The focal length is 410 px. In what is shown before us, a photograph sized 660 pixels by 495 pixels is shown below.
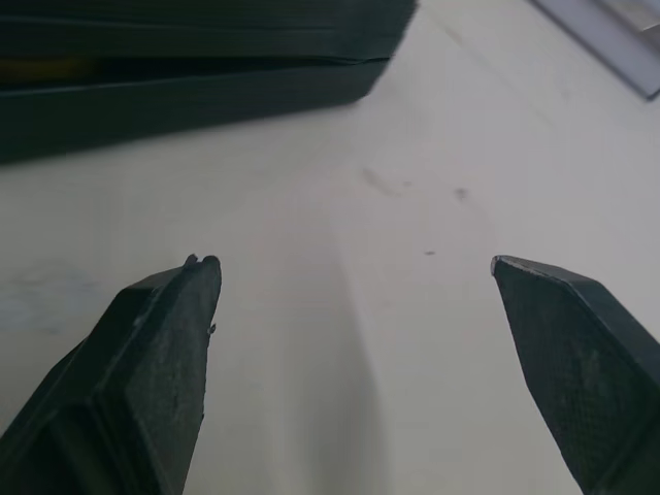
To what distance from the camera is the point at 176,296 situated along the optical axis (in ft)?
0.235

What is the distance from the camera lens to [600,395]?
0.063m

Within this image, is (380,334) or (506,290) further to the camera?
(380,334)

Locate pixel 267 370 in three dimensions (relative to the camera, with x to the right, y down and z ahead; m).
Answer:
(-0.018, 0.035, 0.116)

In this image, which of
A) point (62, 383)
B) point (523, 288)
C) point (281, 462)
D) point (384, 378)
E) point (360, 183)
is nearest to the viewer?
point (62, 383)

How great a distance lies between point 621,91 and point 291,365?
1.717ft

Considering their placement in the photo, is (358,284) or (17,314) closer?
(17,314)

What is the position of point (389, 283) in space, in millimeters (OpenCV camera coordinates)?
(22, 13, 154)

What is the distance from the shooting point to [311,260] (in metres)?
0.147

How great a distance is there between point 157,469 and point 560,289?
72mm

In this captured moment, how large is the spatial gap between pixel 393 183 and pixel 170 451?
0.503ft

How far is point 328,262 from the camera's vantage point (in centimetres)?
15.0

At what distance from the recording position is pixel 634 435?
0.057 m

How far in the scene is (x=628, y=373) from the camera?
58 millimetres

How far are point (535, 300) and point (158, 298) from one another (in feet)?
0.230

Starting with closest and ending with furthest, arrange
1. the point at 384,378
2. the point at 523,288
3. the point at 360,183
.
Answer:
the point at 523,288
the point at 384,378
the point at 360,183

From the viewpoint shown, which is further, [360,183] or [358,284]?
[360,183]

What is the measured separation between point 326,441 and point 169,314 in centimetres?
6.7

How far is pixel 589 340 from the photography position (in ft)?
0.213

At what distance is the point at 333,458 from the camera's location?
0.363 ft

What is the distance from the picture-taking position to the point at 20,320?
10.0 centimetres

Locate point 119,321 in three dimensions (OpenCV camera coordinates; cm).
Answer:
(-3.3, 1.1, 6.3)

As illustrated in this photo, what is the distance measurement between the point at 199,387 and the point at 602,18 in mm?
630
